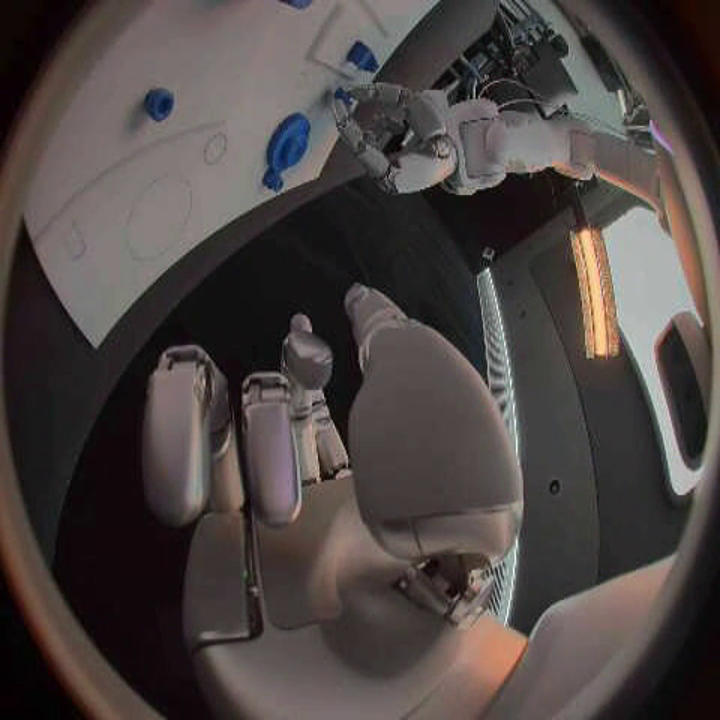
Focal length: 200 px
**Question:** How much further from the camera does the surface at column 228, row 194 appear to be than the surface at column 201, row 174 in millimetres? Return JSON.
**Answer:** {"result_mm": 47}

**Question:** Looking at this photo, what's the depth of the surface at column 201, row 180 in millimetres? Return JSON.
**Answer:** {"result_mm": 118}

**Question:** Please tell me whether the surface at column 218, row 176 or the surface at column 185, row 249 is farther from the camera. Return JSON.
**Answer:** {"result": "surface at column 185, row 249"}

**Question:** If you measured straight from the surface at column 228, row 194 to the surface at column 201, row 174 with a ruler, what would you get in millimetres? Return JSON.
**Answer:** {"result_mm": 50}

